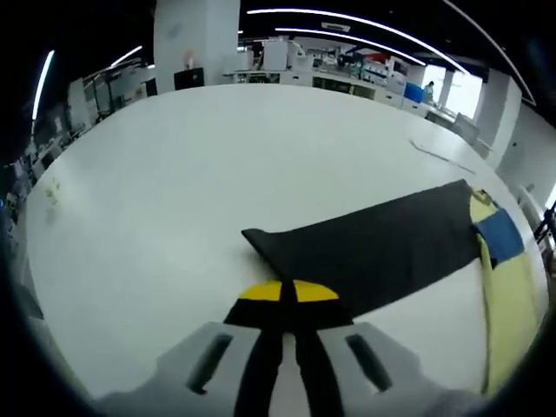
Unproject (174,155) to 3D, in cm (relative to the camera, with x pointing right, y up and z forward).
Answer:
(-19.3, 8.5, 26.7)

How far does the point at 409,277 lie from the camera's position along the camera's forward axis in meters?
0.135

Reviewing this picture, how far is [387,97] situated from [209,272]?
2.550 meters

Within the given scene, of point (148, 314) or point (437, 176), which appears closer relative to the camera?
point (148, 314)

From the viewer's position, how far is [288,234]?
16.3 centimetres

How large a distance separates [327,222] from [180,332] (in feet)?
0.545

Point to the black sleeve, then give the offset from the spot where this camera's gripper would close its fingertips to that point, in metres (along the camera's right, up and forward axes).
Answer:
(373,248), offset (0.085, 0.010, 0.032)

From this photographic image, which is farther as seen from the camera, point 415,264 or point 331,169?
point 331,169

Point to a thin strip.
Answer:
(443,158)

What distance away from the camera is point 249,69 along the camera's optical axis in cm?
182.5

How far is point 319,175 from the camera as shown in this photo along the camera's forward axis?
24.2 centimetres

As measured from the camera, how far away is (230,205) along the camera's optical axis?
0.192 m

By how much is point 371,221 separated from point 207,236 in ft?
0.551

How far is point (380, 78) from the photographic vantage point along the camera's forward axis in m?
4.120

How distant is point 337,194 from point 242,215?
4.46 inches

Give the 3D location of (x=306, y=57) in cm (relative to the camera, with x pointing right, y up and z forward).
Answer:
(24.2, 177.5, 167.6)

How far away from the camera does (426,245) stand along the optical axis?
0.158 m

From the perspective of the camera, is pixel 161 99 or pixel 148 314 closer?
pixel 148 314

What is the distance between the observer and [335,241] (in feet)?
0.527
